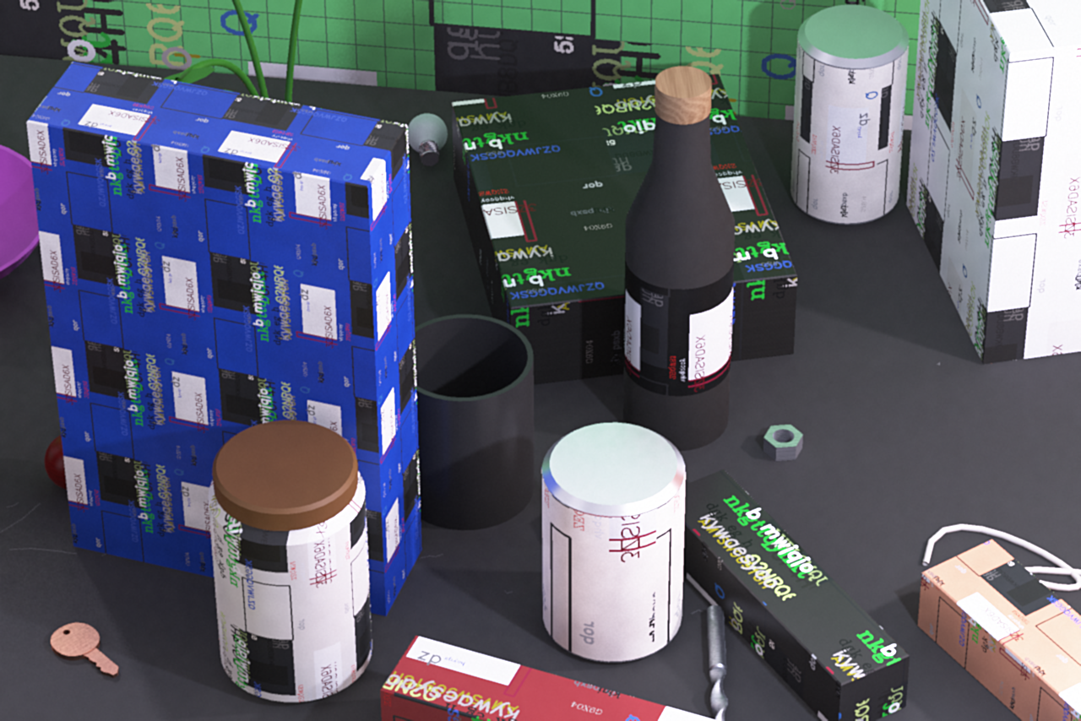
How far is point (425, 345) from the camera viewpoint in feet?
6.79

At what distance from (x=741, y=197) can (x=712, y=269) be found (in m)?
0.17

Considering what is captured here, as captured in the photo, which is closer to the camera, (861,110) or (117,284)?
(117,284)

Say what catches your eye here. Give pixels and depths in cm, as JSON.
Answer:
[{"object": "key", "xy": [82, 647], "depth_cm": 199.0}, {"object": "bottle", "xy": [679, 275], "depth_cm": 204.1}]

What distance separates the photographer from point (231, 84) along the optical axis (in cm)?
240.5

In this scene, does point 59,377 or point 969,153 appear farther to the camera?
point 969,153

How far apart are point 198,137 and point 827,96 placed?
0.49 m

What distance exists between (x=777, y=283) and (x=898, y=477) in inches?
5.38

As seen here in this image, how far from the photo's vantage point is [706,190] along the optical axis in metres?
2.03

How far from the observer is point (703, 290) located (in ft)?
6.73

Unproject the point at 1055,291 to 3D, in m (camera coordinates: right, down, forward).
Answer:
(0.295, -0.039, 2.154)

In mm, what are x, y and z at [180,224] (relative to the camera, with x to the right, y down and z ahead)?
(-181, -68, 1889)

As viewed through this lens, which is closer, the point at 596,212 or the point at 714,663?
the point at 714,663

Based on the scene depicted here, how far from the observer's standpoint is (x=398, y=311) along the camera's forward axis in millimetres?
1924

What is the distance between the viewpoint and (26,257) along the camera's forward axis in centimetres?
221.7

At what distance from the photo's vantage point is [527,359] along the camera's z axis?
2046 millimetres

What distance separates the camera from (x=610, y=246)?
2171mm

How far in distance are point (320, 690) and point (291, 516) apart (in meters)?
0.12
